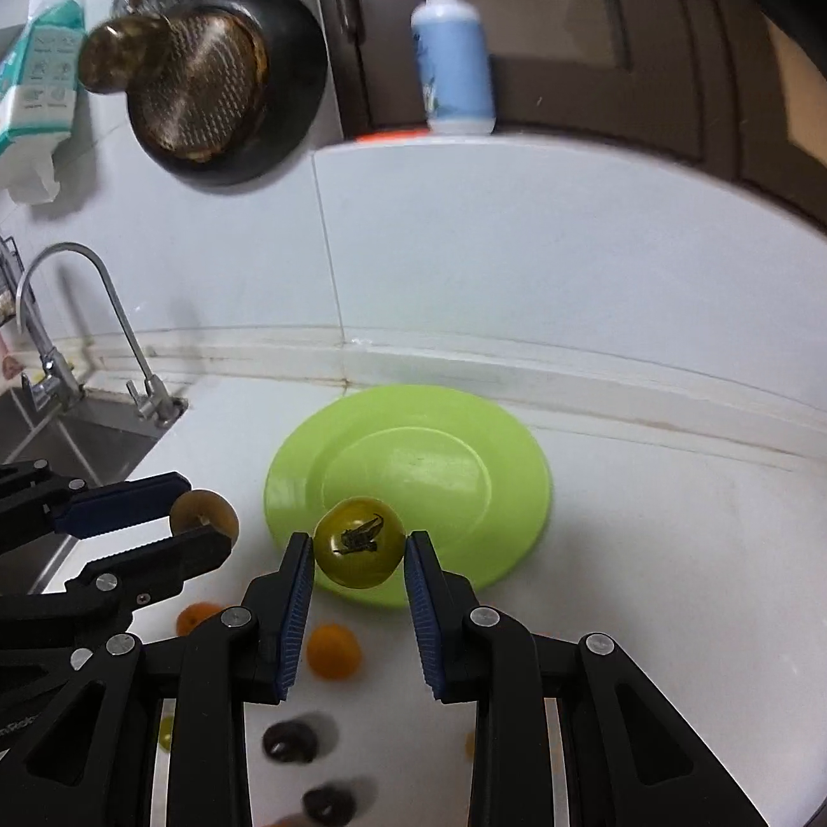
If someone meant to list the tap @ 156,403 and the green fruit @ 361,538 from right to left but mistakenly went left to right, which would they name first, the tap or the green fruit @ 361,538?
the tap
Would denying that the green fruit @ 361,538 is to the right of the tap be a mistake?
yes
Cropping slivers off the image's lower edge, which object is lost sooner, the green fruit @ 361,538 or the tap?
the green fruit
